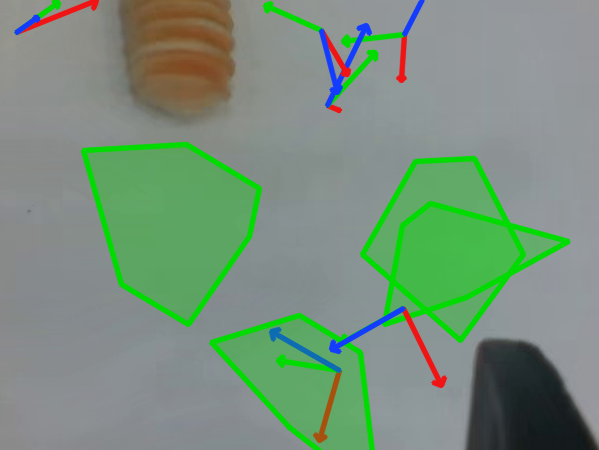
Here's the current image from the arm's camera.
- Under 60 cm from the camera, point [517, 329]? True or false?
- True.
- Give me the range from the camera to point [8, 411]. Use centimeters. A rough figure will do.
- Approx. 41 cm.
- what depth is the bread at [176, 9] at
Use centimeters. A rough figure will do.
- Approx. 48 cm.
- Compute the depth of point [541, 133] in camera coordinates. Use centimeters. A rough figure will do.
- Approx. 53 cm.
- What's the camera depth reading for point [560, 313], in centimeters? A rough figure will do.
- Approx. 48 cm.
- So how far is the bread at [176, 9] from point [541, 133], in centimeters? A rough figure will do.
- Approx. 22 cm.
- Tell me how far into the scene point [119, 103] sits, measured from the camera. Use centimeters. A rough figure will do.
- Approx. 50 cm.
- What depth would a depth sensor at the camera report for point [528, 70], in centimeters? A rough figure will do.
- Approx. 55 cm.
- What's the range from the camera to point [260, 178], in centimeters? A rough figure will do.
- Approx. 49 cm.
